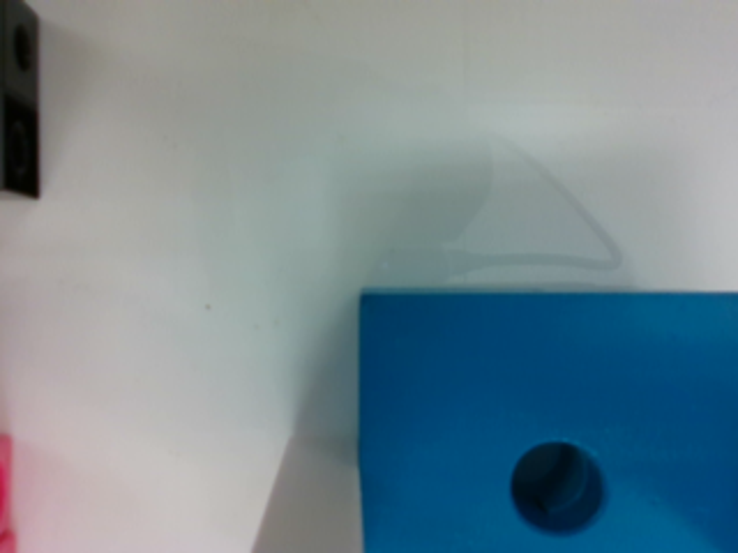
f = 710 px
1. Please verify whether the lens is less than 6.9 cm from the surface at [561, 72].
no
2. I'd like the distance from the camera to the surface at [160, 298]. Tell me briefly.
14.8 cm or so.
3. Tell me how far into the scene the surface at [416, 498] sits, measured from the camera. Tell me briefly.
It's 13.1 cm away.
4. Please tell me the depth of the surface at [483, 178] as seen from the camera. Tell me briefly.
That's 15.5 cm.
